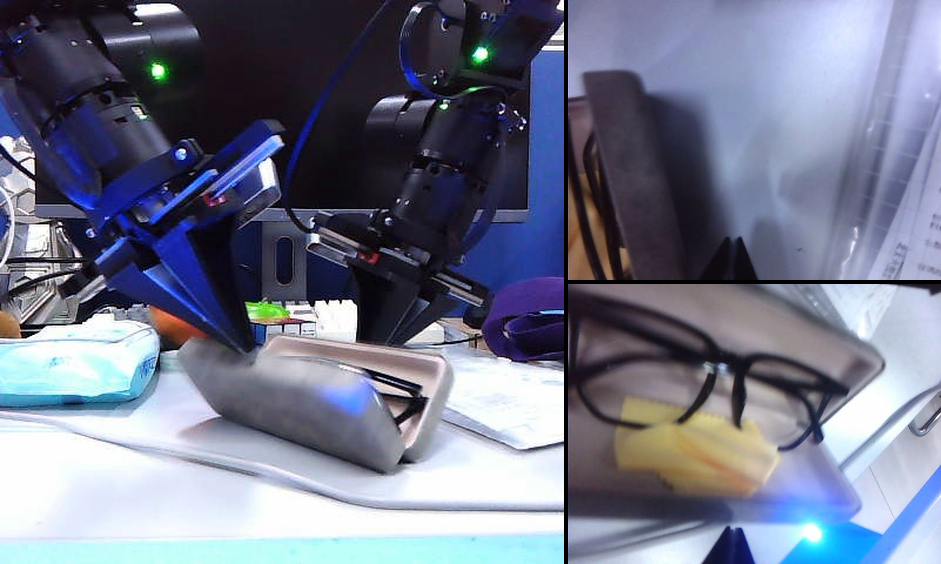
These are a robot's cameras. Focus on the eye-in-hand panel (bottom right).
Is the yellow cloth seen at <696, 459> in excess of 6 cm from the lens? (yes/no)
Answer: yes
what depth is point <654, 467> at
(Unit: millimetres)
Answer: 128
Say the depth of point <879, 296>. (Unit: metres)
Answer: 0.203
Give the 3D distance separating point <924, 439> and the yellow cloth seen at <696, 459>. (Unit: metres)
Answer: 1.560
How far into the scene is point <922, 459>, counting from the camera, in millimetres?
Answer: 1393
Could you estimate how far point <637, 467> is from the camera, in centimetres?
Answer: 12.5
